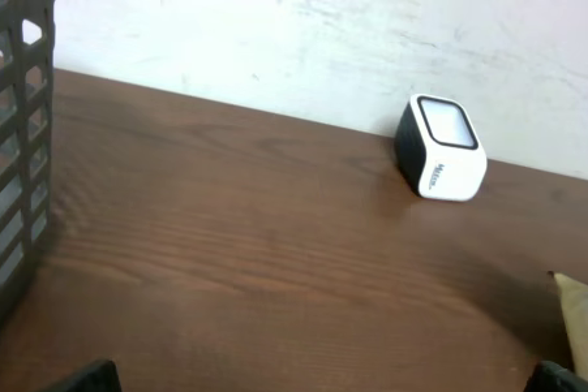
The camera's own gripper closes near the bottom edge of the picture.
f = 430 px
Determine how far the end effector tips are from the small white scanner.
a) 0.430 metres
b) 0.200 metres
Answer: a
